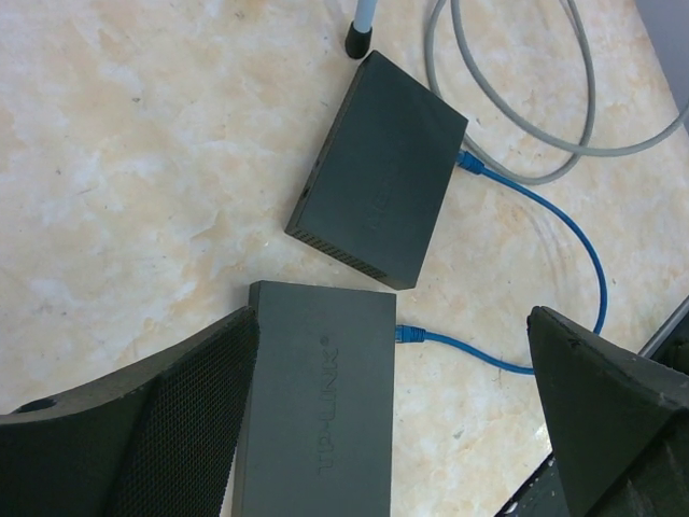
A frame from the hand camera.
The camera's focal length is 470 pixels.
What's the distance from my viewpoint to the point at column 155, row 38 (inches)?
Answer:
12.4 inches
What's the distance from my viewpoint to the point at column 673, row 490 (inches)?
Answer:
2.7 inches
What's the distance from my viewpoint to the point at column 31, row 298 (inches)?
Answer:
10.5 inches
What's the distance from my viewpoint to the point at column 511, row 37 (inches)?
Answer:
18.4 inches
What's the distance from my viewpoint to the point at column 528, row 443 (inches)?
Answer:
15.7 inches
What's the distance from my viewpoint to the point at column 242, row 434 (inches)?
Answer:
11.1 inches
